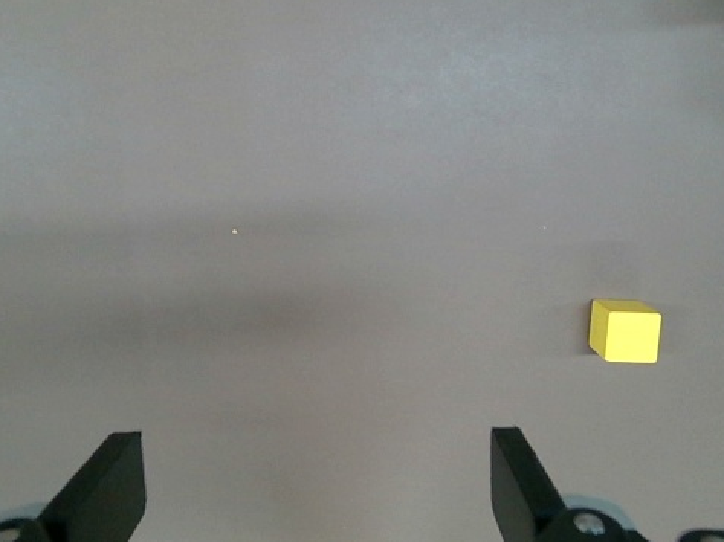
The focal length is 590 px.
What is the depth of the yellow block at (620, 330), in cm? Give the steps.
Real size ≈ 6.2 cm
Endpoints: (590, 329), (658, 333)
Size in the image = √((658 - 590)² + (333 - 329)²) = 68 px
Distance = focal length × real size / size in the image = 590 × 6.2 / 68 = 53.8 cm
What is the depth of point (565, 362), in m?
0.61
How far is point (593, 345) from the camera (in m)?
0.59
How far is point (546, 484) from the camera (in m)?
0.12
